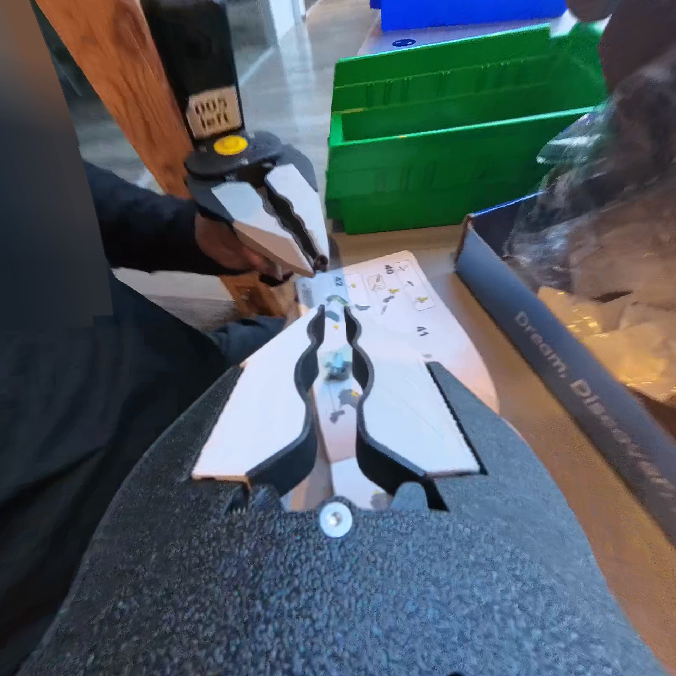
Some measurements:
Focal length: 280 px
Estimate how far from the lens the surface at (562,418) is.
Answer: around 20.0 cm
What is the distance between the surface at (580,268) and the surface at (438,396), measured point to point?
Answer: around 18.5 cm
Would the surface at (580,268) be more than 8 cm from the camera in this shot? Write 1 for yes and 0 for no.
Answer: 1
